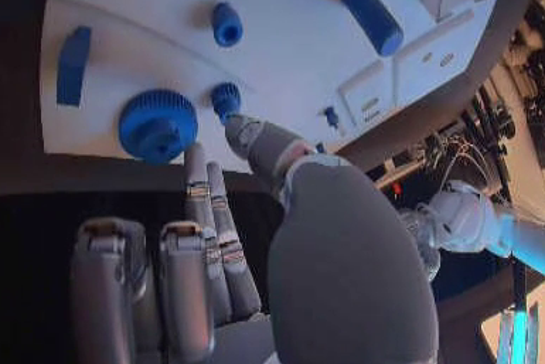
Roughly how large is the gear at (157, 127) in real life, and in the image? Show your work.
True size ≈ 4.7 cm
Endpoints: (157, 89), (157, 163)
Size in pixels = 163 - 89 = 74 px
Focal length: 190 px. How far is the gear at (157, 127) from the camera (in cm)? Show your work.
Distance = focal length · true size / size in pixels = 190 · 4.7 / 74 = 12.1 cm
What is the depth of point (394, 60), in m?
0.146
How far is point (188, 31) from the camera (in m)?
0.077
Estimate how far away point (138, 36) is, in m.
0.071
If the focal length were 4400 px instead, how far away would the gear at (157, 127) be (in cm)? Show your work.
Distance = focal length · true size / size in pixels = 4400 · 4.7 / 74 = 279.5 cm
